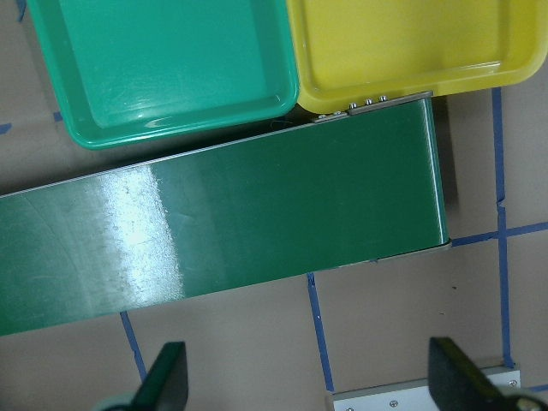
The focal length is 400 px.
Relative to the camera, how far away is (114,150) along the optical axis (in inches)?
18.00

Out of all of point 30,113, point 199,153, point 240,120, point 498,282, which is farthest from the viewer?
point 498,282

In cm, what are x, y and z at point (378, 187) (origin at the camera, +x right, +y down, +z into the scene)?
(10.2, -1.8, 39.5)

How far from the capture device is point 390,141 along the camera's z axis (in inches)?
15.13

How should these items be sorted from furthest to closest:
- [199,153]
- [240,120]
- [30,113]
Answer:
[30,113] → [240,120] → [199,153]

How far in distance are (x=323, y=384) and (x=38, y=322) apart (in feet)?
1.182

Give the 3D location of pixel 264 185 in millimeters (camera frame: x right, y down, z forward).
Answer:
(-12, -20, 396)

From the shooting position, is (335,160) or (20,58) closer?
(335,160)

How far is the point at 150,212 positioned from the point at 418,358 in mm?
393

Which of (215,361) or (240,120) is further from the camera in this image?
(215,361)

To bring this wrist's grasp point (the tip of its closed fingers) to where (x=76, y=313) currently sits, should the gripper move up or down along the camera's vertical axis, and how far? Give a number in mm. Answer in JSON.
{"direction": "down", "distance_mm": 60}

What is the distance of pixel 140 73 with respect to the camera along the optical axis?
430 millimetres

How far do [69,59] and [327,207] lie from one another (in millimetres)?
314

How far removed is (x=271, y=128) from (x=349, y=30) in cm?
13.2

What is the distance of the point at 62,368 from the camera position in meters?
0.536

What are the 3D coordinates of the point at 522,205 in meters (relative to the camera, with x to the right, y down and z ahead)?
(0.293, -0.001, 0.471)

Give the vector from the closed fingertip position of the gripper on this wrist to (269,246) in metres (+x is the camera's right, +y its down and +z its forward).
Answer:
(-0.018, -0.016, 0.252)

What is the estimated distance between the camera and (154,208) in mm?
403

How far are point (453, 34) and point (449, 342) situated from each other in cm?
38.2

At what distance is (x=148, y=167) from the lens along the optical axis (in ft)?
1.287

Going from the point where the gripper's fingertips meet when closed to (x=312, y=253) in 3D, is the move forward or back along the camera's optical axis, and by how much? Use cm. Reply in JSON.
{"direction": "forward", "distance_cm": 25.3}

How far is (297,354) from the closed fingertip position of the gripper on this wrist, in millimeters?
394

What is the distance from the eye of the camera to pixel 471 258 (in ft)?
1.607

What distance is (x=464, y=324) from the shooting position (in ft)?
1.691

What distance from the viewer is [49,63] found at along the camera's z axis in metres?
0.409

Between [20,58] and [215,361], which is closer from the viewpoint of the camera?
[20,58]

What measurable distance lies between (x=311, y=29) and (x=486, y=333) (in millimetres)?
437
